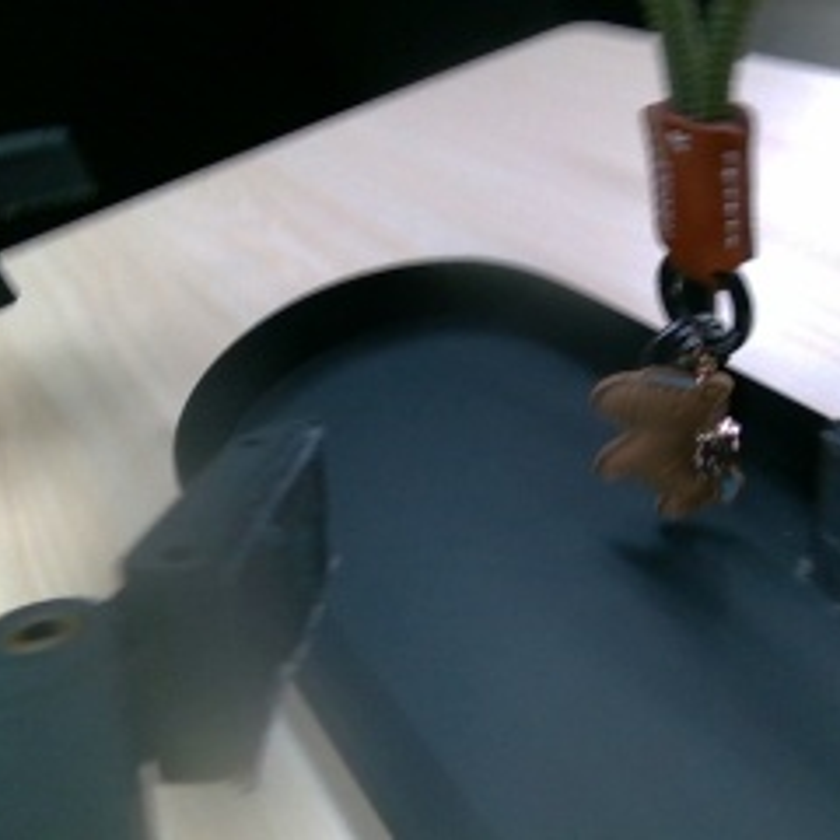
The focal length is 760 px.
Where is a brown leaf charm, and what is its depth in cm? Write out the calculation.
Pixel: (670, 449)
Edges: (605, 445), (735, 438)
Size in pixels = √((735 − 605)² + (445 − 438)²) = 130 px
Physical size ≈ 3.6 cm
Distance = focal length × physical size ÷ size in pixels = 760 × 3.6 ÷ 130 = 21.0 cm
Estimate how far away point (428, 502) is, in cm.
25.2
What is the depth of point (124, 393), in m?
0.324
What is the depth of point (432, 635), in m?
0.215
